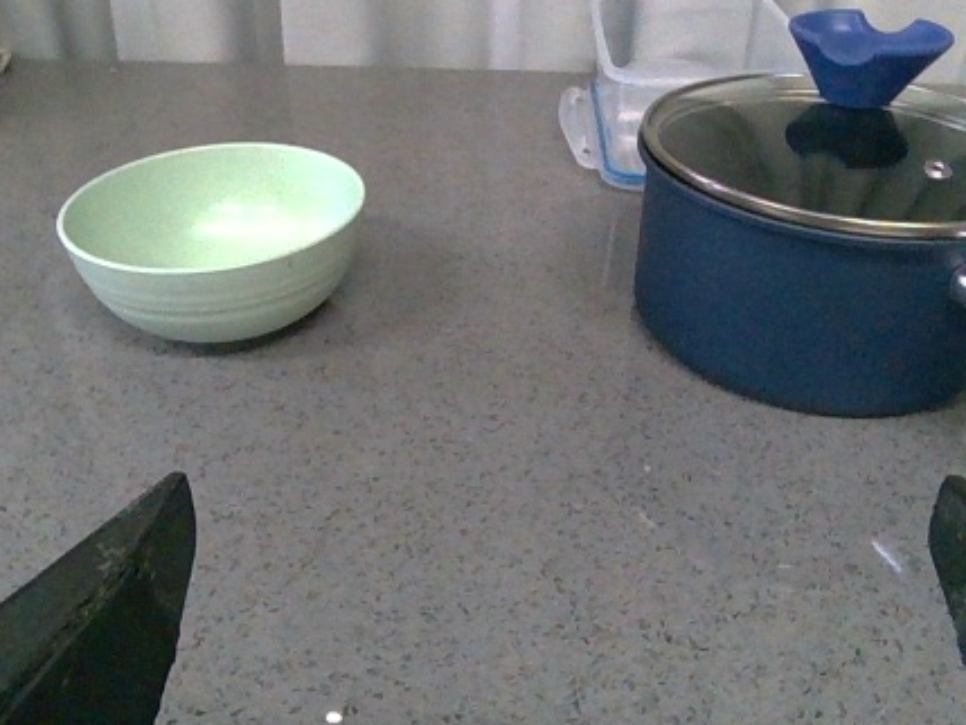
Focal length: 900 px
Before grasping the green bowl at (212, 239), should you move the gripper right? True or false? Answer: false
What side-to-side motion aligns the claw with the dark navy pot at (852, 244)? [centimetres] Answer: right 12.5 cm
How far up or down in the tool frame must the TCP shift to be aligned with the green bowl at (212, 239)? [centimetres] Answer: down 13.2 cm
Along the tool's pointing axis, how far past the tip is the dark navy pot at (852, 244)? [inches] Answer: approx. 8.1 in
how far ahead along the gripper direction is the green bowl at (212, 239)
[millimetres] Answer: approx. 330 mm
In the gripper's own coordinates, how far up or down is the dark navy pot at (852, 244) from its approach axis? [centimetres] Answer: down 7.1 cm
